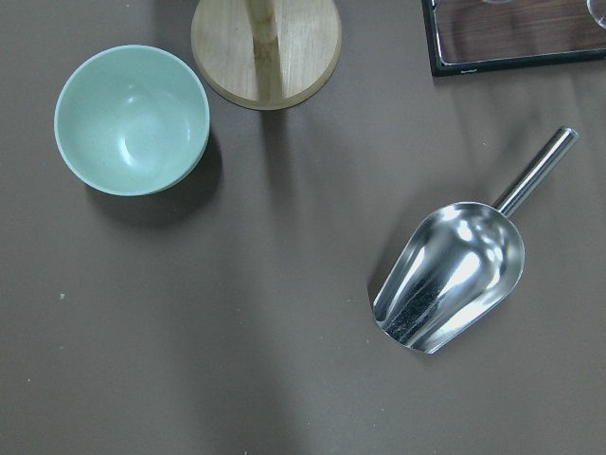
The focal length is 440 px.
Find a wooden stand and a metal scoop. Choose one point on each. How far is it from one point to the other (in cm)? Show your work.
Wooden stand: at (266, 52), depth ≈ 42.9 cm
Metal scoop: at (459, 264), depth ≈ 39.7 cm
Gap across the image ≈ 27.2 cm
Depth gap = 42.9 - 39.7 = 3.2 cm
Straight-line distance = sqrt(gap across the image^2 + depth gap^2) = sqrt(27.2^2 + 3.2^2) = 27.4 cm
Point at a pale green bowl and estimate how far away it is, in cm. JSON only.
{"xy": [133, 120], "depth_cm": 42.4}
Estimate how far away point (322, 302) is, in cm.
41.9
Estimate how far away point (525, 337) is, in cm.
41.5
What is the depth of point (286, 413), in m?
0.410
